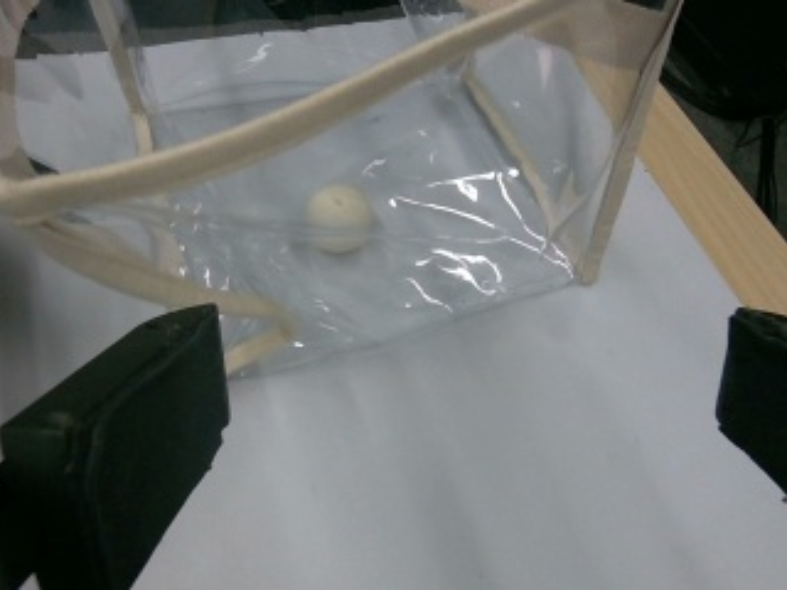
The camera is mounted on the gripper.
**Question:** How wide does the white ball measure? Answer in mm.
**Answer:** around 39 millimeters

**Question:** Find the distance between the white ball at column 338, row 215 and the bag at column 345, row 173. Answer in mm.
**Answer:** around 48 millimeters

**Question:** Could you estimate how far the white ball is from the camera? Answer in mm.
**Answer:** around 325 millimeters

